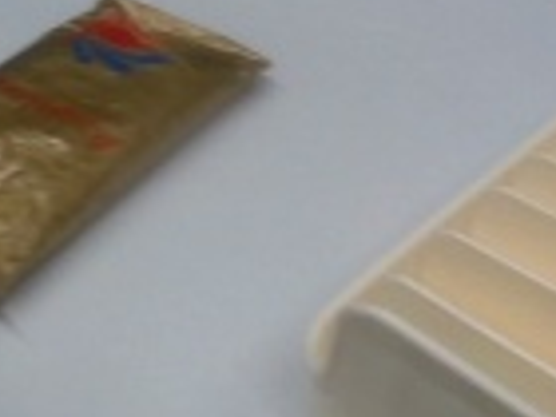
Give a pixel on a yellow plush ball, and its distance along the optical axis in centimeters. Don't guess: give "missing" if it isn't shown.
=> missing
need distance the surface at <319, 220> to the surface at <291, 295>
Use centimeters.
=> ~4.4 cm
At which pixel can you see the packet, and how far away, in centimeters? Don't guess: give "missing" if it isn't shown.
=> <29, 140>, 31.6 cm
